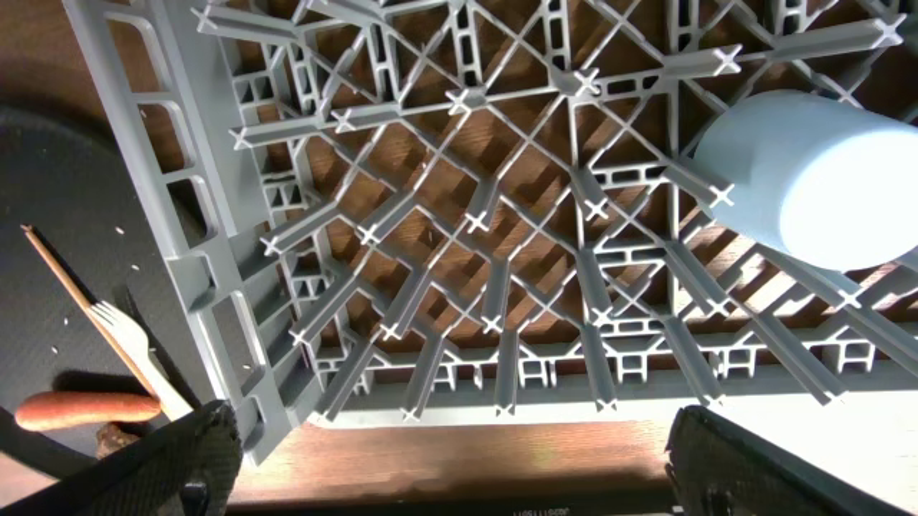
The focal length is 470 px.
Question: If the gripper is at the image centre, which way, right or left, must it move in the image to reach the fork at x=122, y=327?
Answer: Left.

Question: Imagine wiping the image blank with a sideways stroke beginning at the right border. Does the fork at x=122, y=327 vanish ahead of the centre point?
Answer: No.

